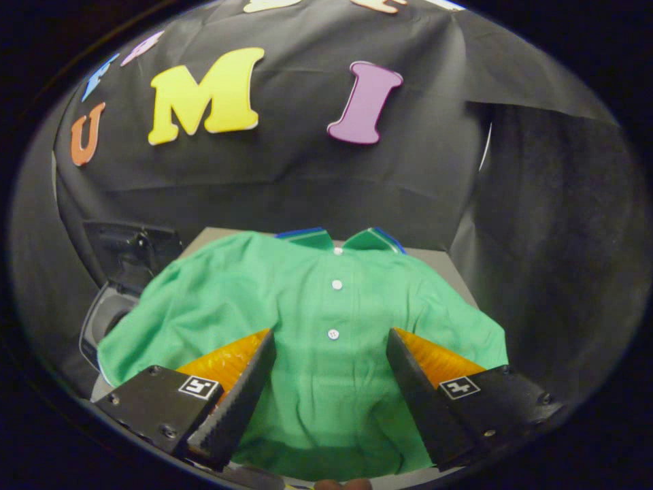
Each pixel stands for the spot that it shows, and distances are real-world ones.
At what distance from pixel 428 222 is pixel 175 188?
82.9 cm

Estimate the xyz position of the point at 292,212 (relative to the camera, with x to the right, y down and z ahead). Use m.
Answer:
(-0.106, -0.114, 0.664)

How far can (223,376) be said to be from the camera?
3.04 inches

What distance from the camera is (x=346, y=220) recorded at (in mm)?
686

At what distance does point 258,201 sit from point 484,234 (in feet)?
2.145

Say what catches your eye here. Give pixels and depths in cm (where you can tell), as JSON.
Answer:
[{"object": "washing machine", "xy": [104, 316]}, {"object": "grey tabletop", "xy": [437, 262], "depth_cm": 29.2}, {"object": "green shirt", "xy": [315, 320]}]

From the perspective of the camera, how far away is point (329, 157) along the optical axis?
21.58 inches

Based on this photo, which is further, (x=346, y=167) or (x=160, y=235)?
(x=346, y=167)

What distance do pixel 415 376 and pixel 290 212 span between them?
2.067ft

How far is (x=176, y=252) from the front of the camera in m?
0.331

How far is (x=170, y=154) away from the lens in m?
0.479

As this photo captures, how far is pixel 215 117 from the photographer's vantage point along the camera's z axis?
0.425 m

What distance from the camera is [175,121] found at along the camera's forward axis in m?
0.405

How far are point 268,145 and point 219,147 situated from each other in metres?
0.143

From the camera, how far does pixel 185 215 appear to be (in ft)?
2.084

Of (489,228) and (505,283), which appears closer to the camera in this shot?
(505,283)

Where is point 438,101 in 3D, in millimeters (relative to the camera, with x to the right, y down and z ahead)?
(291, -443, 395)

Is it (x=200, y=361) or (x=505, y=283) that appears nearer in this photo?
(x=200, y=361)
